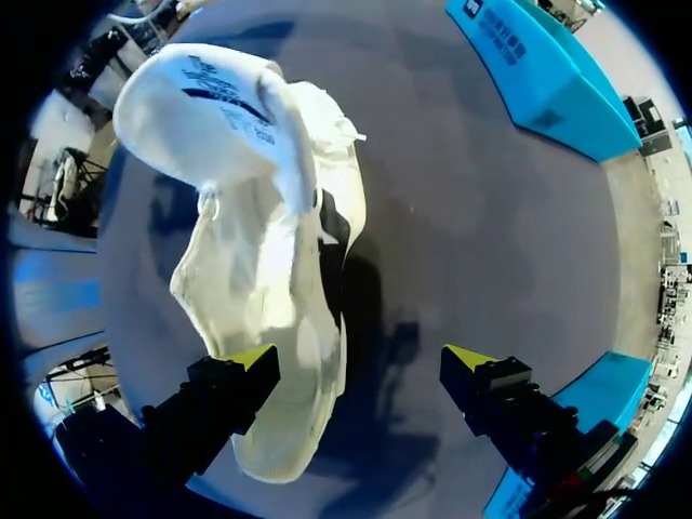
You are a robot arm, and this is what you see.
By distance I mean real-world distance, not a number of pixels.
the spot at pixel 500,327 distance from the spot at pixel 500,202: 5 in.
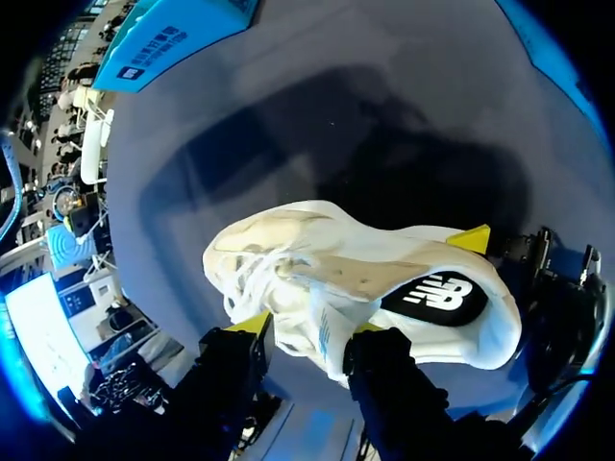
the spot at pixel 359,186 distance from the dark insole at 437,299: 5 in.
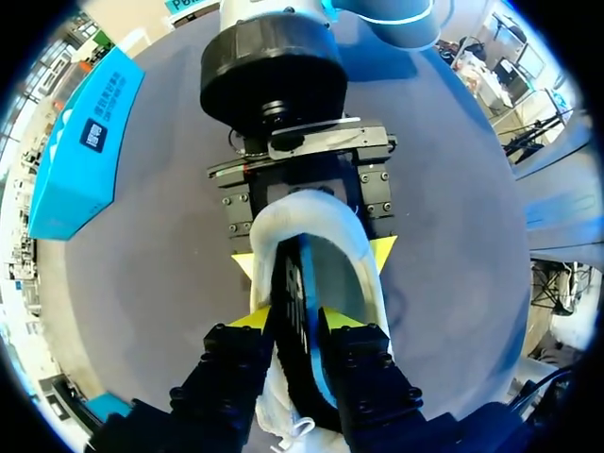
the spot at pixel 128,262 distance from the spot at pixel 156,372: 7 in.
